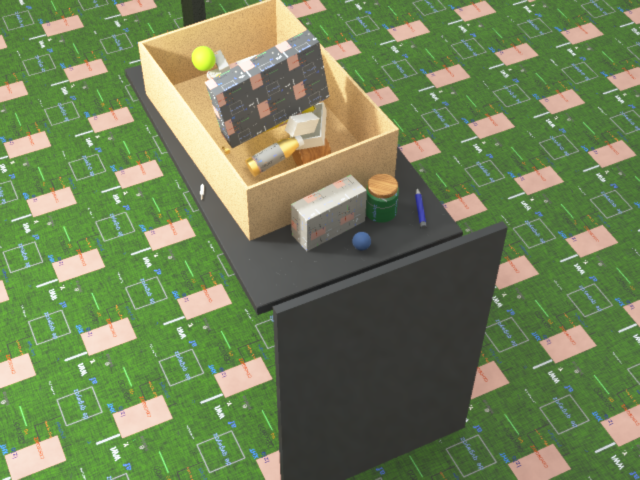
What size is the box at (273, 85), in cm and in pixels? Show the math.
Physical size ≈ 28.0 cm
Edge pixels: (216, 116), (322, 61)
Size in the image = √((322 - 216)² + (116 - 61)²) = 119 px
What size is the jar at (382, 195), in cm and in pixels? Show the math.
Physical size ≈ 11.4 cm
Edge pixels: (382, 174), (382, 222)
Size in the image = 222 - 174 = 48 px
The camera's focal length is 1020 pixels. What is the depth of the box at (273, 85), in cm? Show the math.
Distance = focal length × physical size / size in the image = 1020 × 28.0 / 119 = 240.0 cm
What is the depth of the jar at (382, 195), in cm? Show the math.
Distance = focal length × physical size / size in the image = 1020 × 11.4 / 48 = 242.2 cm
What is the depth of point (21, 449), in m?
2.788
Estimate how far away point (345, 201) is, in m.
2.328
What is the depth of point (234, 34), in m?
2.738
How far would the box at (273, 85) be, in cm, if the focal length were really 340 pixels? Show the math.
Distance = focal length × physical size / size in the image = 340 × 28.0 / 119 = 80.0 cm
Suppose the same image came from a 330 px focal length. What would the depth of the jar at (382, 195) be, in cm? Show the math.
Distance = focal length × physical size / size in the image = 330 × 11.4 / 48 = 78.4 cm
